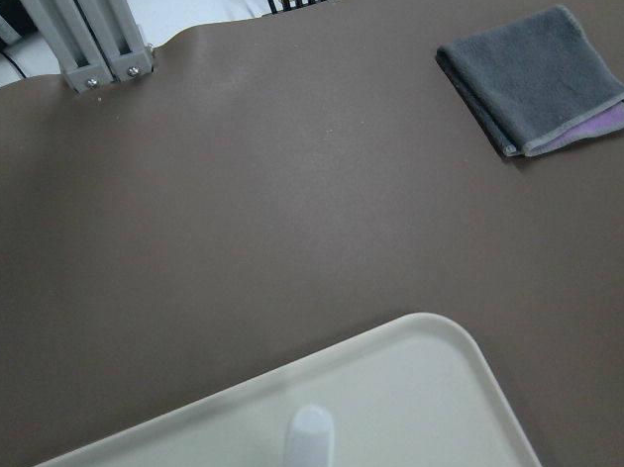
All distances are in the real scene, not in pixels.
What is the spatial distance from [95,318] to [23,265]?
0.217 ft

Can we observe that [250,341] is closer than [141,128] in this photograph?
Yes

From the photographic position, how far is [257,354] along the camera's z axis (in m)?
0.28

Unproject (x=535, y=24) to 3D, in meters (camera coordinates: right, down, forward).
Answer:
(0.199, -0.187, 0.406)

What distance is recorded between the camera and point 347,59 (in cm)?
39.5

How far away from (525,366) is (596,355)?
0.159 feet

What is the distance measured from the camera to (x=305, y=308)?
0.978 feet

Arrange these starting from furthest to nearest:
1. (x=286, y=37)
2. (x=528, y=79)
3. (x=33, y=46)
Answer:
(x=33, y=46)
(x=286, y=37)
(x=528, y=79)

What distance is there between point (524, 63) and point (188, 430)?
0.38 meters

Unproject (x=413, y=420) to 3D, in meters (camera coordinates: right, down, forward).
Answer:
(0.059, 0.109, 0.267)

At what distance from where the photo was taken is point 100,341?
28.6cm

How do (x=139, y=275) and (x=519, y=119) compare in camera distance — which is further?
(x=519, y=119)

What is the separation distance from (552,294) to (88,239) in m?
0.32

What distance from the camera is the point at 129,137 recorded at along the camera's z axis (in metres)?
0.35

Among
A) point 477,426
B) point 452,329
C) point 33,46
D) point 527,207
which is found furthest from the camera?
point 33,46

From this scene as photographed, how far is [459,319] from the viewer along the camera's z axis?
0.30 meters

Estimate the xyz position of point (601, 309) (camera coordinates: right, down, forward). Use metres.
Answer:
(0.193, 0.051, 0.306)

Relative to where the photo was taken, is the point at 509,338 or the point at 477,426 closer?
the point at 477,426

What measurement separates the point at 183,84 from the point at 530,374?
33.4cm

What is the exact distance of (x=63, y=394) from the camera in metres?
0.27

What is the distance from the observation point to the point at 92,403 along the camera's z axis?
270 millimetres

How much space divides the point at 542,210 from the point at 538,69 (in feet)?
0.43

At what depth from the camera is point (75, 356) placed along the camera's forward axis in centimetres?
28.2
